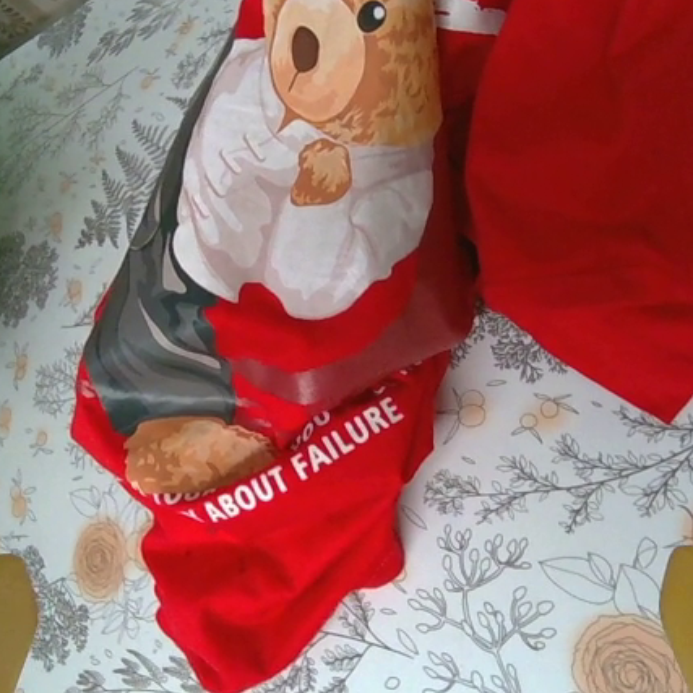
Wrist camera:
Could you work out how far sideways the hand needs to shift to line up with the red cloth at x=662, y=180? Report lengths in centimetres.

10.1 cm to the right

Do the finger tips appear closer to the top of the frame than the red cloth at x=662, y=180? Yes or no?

no

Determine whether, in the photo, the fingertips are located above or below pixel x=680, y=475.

below

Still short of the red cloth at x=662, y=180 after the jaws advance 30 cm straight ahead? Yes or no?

no

